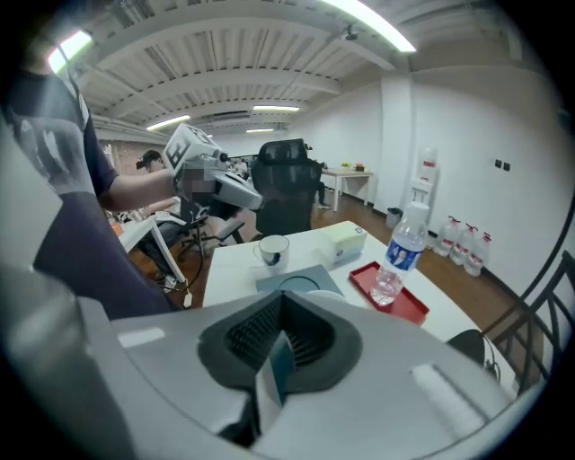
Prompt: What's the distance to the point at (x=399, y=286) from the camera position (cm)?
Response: Somewhere near 21.1 cm.

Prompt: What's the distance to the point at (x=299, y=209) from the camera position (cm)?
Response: Somewhere near 93.3 cm.

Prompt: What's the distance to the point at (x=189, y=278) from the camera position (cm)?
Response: Somewhere near 124.8 cm.

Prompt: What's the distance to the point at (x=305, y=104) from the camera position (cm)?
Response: Somewhere near 306.6 cm.

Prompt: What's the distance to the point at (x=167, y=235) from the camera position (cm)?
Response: Somewhere near 114.6 cm.

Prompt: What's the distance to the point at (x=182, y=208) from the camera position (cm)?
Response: Somewhere near 20.4 cm.

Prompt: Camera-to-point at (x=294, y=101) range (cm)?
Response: About 297.3 cm from the camera.

